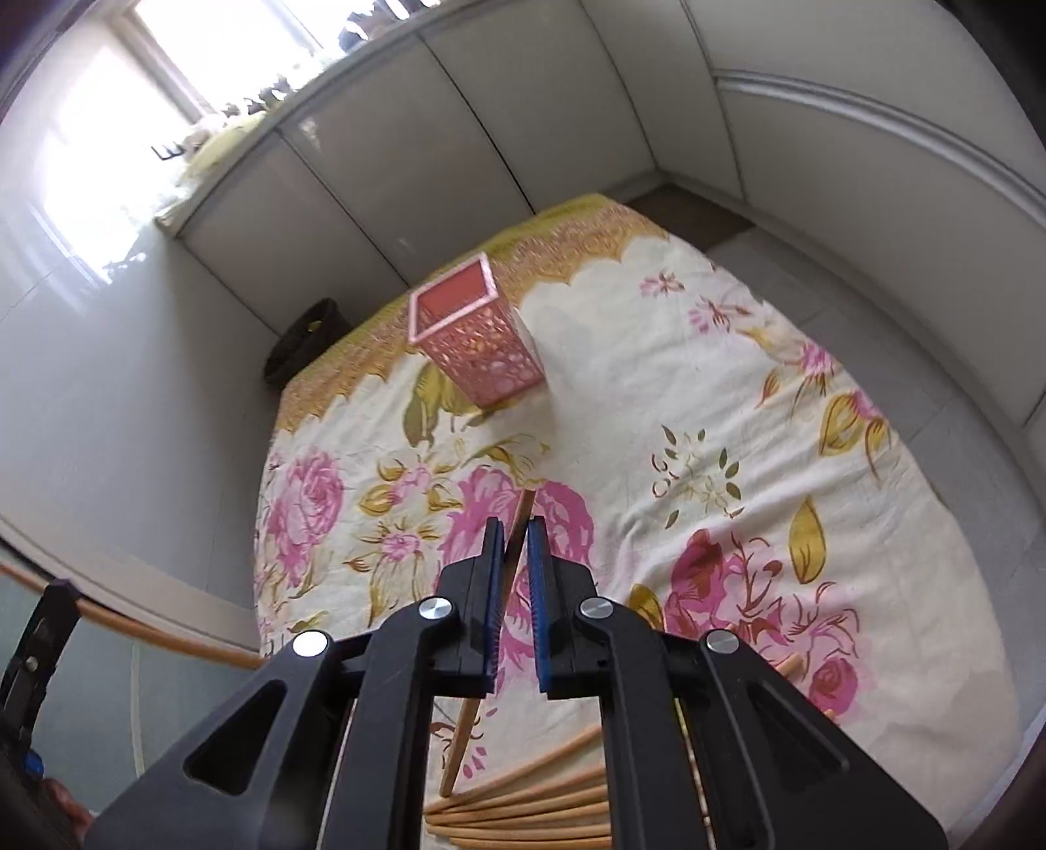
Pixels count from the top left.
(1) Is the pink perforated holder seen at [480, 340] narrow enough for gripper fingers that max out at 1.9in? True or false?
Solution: False
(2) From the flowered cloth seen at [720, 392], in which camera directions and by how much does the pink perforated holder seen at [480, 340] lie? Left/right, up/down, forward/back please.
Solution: 6.9in left, 1.7in up, 1.9in forward
